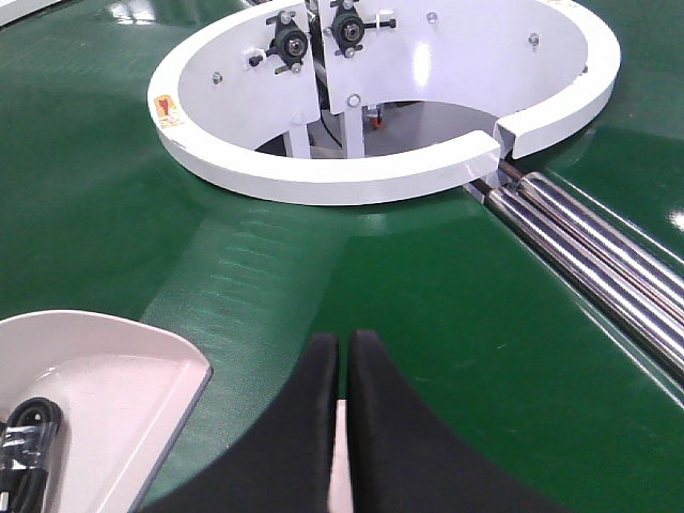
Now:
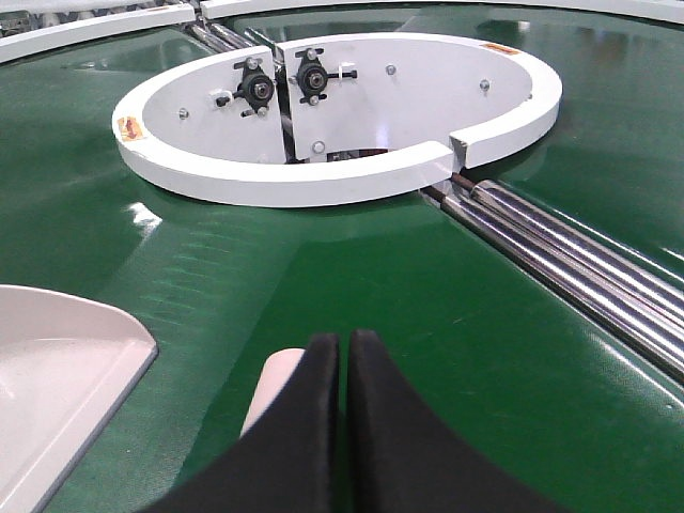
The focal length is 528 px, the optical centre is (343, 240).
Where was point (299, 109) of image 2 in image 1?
[334, 62]
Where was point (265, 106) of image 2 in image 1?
[299, 62]
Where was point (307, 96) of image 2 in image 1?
[342, 48]
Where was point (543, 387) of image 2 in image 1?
[587, 427]
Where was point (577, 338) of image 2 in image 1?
[626, 371]
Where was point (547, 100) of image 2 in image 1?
[603, 77]
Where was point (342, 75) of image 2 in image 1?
[380, 24]
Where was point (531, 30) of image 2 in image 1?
out of view
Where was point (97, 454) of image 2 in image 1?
[165, 481]
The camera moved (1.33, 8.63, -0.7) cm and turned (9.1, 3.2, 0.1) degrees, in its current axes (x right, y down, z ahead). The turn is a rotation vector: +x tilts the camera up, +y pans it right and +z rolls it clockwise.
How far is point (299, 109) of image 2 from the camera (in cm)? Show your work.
Match in image 1: (334, 62)
Lens distortion: small
Without the rotation = (334, 62) rotated by (-9.1, -3.2, -0.1) degrees = (305, 151)
Parallax in y = 151 - 109 = 42 px
Pixels from centre = 151 - 240 = -89 px
Depth = (focal length × move down - pixels from centre × move ahead) / parallax = (528 × 8.63 - (-89) × (-0.7)) / 42 = (4556.64 - 62.3) / 42 = 4494.34 / 42 = 107.0 cm
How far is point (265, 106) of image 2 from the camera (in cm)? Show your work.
Match in image 1: (299, 62)
Lens distortion: small
Without the rotation = (299, 62) rotated by (-9.1, -3.2, -0.1) degrees = (271, 151)
Parallax in y = 151 - 106 = 45 px
Pixels from centre = 151 - 240 = -89 px
Depth = (focal length × move down - pixels from centre × move ahead) / parallax = (528 × 8.63 - (-89) × (-0.7)) / 45 = (4556.64 - 62.3) / 45 = 4494.34 / 45 = 99.9 cm
